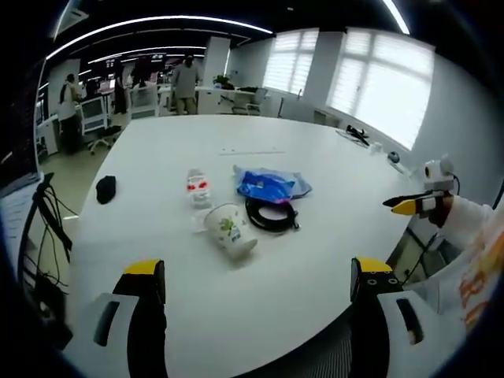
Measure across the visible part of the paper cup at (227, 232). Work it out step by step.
Physical size ≈ 6.2 cm
Endpoints: (215, 240), (246, 221)
Apparent size = sqrt((246 - 215)^2 + (240 - 221)^2) = 36 px
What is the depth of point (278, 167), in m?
0.582
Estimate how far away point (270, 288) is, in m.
0.241
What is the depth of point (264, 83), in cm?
417.8
